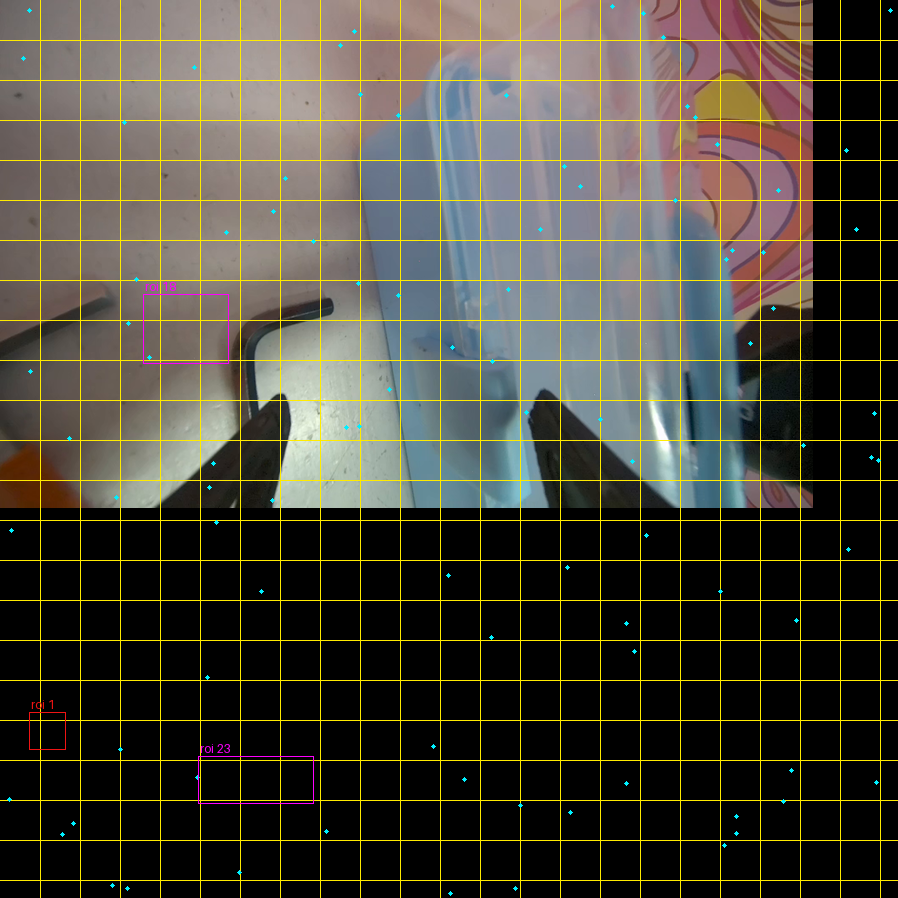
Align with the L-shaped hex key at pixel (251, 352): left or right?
Left
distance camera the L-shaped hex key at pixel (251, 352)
12.2 cm
